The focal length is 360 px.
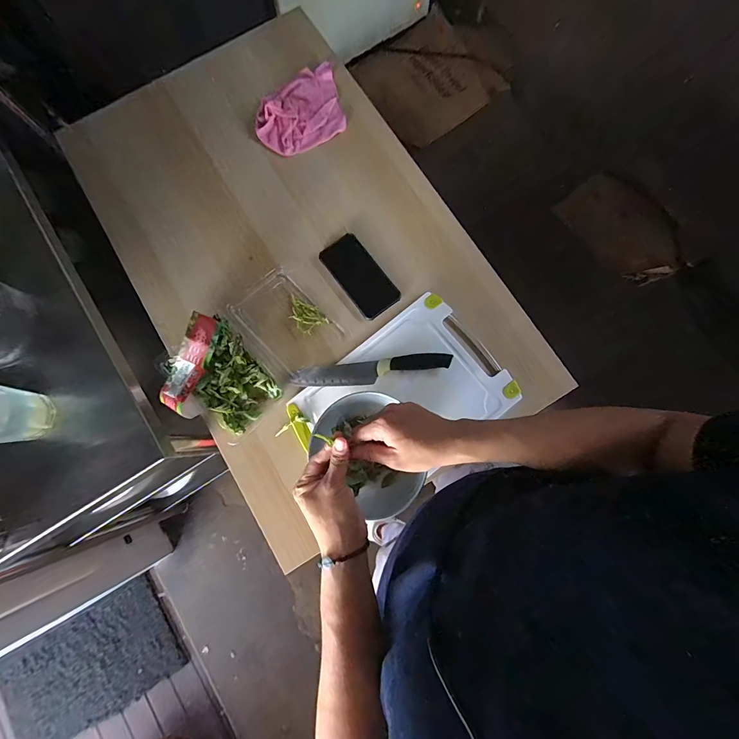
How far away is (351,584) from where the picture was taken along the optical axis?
1.175 ft

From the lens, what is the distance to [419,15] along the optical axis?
5.173 feet

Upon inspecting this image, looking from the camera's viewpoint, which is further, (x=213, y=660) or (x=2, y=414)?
(x=213, y=660)

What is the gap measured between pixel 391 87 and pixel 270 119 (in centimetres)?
132.8

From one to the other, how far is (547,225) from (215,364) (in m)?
1.512

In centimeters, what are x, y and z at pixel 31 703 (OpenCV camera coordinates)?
(-119.7, 118.6, 127.3)

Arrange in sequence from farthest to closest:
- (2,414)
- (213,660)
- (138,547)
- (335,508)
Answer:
(213,660) > (138,547) > (2,414) > (335,508)

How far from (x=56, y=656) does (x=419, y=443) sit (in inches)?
68.66

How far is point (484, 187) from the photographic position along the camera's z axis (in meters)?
1.729

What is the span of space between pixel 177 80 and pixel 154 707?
6.234 ft

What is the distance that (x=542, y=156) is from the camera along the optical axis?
4.793 ft

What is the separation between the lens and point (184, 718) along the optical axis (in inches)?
49.00

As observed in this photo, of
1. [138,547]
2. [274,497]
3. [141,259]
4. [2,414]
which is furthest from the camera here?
[138,547]

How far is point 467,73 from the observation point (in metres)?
1.685

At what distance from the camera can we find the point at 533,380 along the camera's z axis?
2.080ft

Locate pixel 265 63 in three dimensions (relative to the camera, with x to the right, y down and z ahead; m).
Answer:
(-0.219, -0.646, 0.757)

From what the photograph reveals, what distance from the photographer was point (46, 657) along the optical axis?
4.153ft

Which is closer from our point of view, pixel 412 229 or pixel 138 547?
pixel 412 229

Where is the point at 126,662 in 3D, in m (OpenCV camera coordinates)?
(-0.864, 1.045, 1.279)

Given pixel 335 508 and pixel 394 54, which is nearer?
pixel 335 508

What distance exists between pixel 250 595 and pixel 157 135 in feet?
4.634

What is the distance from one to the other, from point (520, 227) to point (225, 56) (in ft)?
4.386

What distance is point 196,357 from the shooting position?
595 millimetres
